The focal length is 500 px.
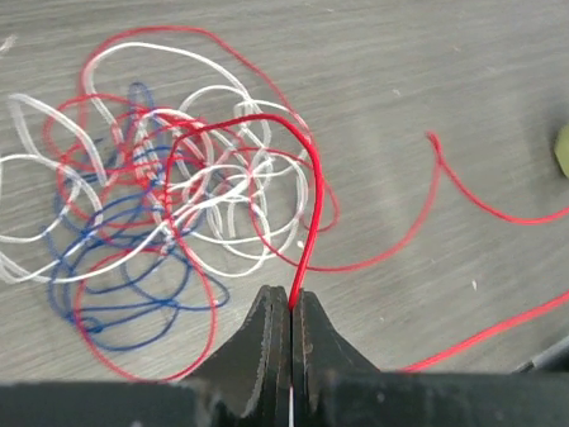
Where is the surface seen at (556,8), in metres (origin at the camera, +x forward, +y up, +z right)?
(0.570, 0.236, 0.314)

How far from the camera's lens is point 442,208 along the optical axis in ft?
1.499

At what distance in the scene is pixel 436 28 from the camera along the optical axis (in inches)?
19.08

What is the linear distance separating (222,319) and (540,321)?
33.5cm

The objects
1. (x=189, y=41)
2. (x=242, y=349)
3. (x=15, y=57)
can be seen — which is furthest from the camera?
(x=189, y=41)

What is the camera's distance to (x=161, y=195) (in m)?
0.350

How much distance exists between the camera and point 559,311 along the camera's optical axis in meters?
0.504

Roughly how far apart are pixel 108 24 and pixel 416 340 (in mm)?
344

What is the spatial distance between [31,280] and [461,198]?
367 mm

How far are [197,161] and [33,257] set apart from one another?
0.411 feet

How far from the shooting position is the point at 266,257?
1.237ft

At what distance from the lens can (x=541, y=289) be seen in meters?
0.497

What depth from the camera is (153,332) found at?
33.5 centimetres

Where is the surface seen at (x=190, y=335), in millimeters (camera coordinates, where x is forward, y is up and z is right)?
(345, -85, -65)

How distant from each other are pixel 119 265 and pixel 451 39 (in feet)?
1.238

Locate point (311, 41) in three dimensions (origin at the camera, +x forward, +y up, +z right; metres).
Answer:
(0.421, 0.143, 0.022)

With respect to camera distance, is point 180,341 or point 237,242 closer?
point 180,341

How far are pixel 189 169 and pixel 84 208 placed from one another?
0.076 m

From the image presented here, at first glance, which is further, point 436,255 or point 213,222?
point 436,255

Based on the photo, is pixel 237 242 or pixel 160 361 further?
pixel 237 242

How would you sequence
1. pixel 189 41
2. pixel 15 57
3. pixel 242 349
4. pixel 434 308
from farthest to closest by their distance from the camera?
pixel 434 308
pixel 189 41
pixel 15 57
pixel 242 349

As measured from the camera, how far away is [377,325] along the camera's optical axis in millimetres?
409

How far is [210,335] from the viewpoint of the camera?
350 mm
